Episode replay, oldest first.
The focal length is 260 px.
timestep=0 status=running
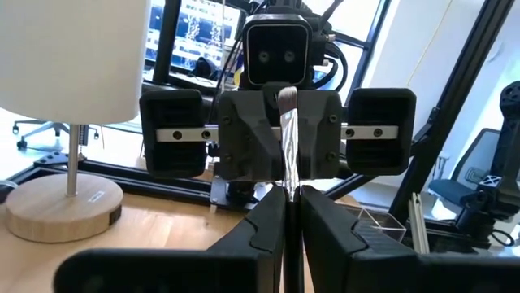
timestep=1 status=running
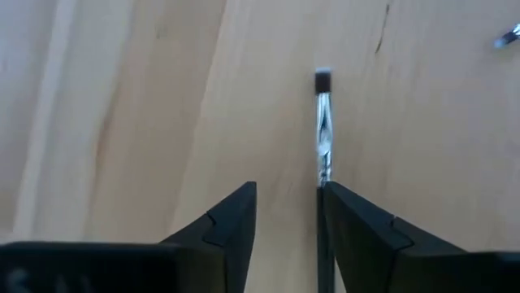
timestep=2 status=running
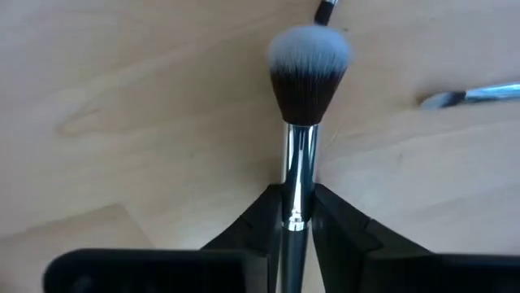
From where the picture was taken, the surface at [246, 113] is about 3 inches away.
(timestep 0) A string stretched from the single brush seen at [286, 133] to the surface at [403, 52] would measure 127 inches.
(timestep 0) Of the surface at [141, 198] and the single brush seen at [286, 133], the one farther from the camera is the surface at [141, 198].
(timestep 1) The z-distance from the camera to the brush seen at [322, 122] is 5 inches.
